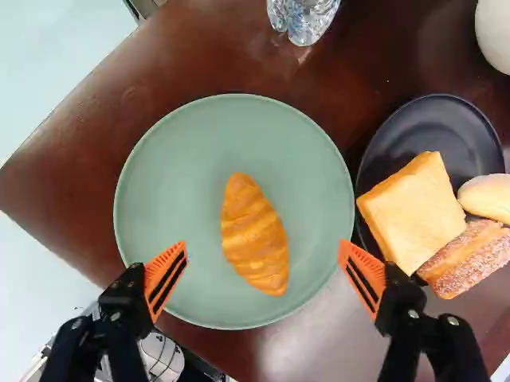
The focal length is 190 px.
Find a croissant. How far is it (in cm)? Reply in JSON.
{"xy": [253, 235], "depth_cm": 17.8}
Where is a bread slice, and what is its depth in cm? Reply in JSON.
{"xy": [414, 210], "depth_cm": 21.5}
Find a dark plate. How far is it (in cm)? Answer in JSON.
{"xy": [390, 135], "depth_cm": 23.3}
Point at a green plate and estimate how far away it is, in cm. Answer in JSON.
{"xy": [159, 168], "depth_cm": 18.9}
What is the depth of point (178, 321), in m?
0.220
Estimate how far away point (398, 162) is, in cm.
24.2
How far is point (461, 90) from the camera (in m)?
0.254
